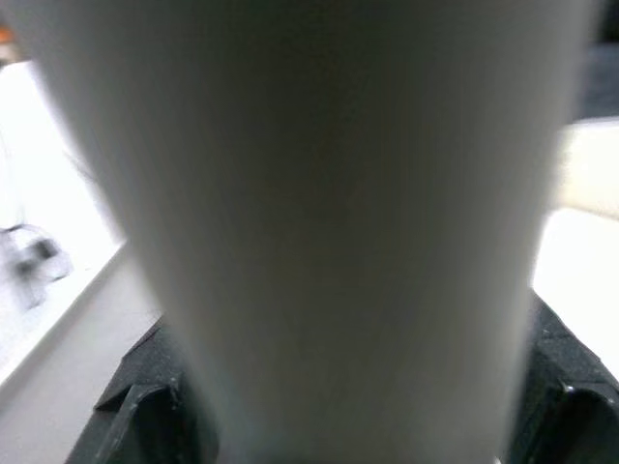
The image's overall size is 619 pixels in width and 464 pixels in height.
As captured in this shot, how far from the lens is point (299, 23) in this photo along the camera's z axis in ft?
0.140

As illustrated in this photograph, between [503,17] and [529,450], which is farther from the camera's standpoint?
[529,450]

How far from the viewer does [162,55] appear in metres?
0.045

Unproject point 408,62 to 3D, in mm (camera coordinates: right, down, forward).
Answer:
(11, -17, 41)

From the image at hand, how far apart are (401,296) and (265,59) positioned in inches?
1.33

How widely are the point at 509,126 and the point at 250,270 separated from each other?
37 millimetres

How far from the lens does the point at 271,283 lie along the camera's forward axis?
0.053 meters

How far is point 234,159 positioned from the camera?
0.158 ft

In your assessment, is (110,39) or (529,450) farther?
(529,450)

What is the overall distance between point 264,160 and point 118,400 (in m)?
0.046

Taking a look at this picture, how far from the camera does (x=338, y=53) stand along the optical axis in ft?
0.133

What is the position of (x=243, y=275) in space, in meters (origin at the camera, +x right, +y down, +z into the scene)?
(-0.009, 0.007, 0.052)

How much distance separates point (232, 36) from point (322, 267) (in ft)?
0.098

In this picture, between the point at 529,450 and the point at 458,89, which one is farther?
the point at 529,450

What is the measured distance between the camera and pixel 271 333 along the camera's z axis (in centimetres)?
5.7

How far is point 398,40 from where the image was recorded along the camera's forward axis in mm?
41

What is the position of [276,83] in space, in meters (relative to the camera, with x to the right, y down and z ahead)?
(-0.004, -0.015, 0.043)

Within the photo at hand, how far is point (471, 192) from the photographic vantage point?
50 millimetres

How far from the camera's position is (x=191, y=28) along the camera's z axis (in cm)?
4.5
